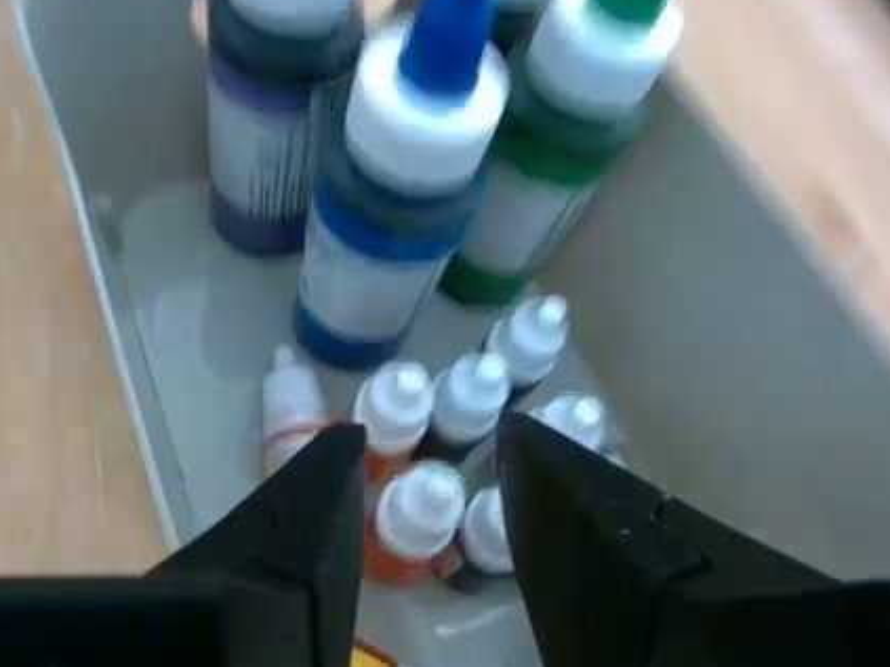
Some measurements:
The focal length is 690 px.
Input: Where should a robot be, left or right of the grey bin @ [781, 426], to push it away from the side edge of the picture it's nearest?
Output: right
Input: Suppose the small white-capped bottle @ [421, 499] was accidentally set down in the green-tipped bottle @ [590, 64]'s spot. To return it, should it go left or right in this view?
Output: left
Input: Scanning the image from right to left, is the green-tipped bottle @ [590, 64] passed before the small white-capped bottle @ [421, 499]?
Output: yes
Input: After flipping this image so left swaps with right, is the grey bin @ [781, 426] on the left or right?
Output: left
